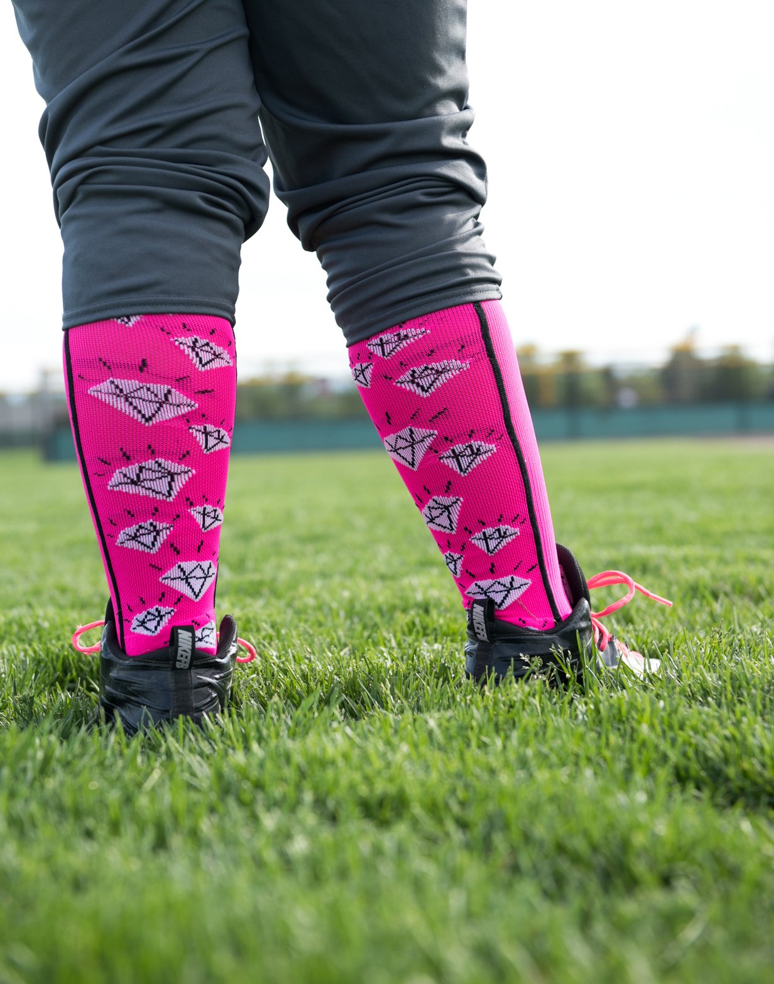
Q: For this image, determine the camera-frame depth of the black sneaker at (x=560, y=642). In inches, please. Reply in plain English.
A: Close to 37.7 inches.
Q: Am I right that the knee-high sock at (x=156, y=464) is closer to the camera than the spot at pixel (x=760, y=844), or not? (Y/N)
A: N
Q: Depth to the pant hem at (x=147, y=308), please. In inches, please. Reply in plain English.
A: Roughly 33.5 inches.
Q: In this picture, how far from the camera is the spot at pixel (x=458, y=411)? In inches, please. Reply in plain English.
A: About 35.9 inches.
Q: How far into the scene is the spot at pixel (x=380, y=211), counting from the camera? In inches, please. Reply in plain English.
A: About 35.8 inches.
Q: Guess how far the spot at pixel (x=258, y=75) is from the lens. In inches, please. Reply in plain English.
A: Around 36.2 inches.
